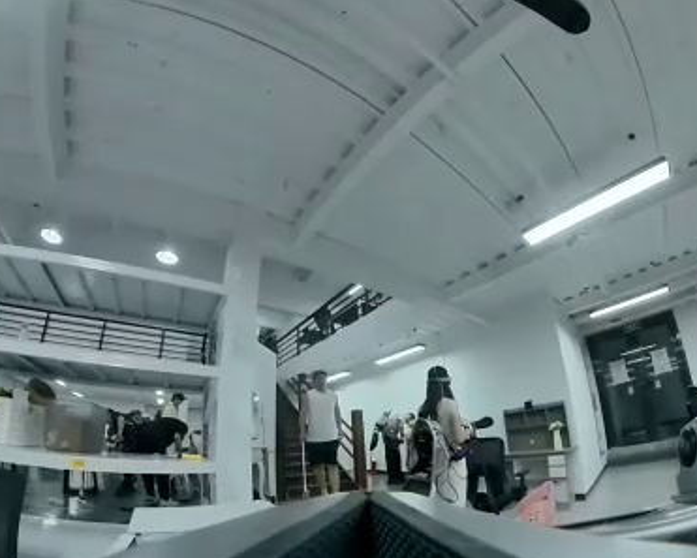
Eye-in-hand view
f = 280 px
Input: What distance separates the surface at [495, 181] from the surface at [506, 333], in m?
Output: Best guess: 2.56 meters.
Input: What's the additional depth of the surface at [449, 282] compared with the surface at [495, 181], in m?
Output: 1.34 meters more distance.
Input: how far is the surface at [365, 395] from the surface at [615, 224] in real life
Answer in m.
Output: I'd say 4.76 meters.
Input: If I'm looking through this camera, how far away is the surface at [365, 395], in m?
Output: It's about 5.19 meters away.
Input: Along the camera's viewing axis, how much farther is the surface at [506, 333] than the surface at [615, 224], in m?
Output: The surface at [506, 333] is farther by 1.60 meters.
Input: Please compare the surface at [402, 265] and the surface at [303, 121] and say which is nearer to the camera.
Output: That would be the surface at [303, 121].
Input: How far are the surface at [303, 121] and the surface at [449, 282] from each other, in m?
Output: approx 2.53 meters
